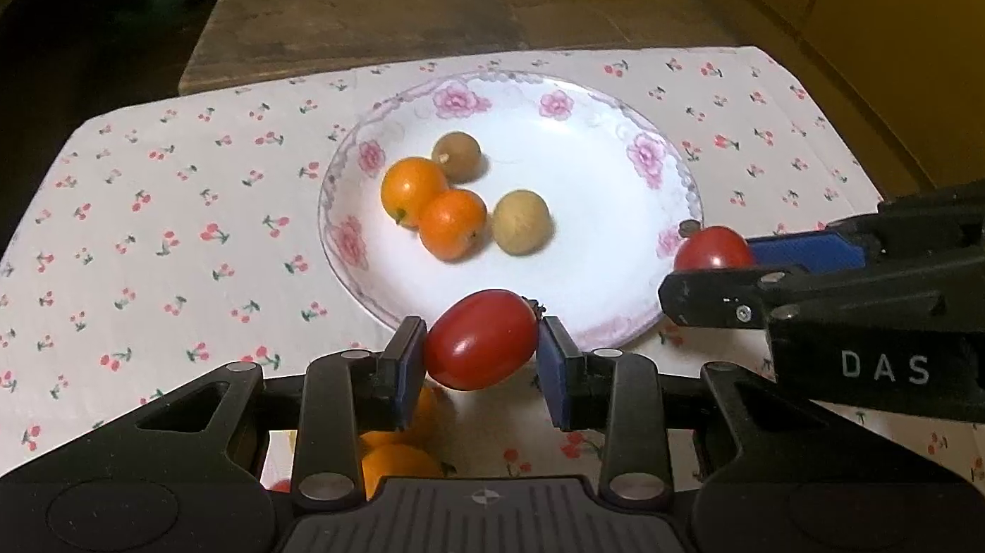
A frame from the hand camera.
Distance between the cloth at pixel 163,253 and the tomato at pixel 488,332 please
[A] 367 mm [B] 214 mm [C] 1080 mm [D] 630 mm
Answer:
B
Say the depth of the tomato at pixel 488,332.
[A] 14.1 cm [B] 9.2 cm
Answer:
A
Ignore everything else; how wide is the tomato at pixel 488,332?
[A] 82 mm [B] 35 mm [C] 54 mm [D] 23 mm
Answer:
B
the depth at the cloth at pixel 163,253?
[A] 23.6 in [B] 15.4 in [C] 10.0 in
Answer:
C
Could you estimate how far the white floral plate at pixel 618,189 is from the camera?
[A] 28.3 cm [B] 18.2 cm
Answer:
A
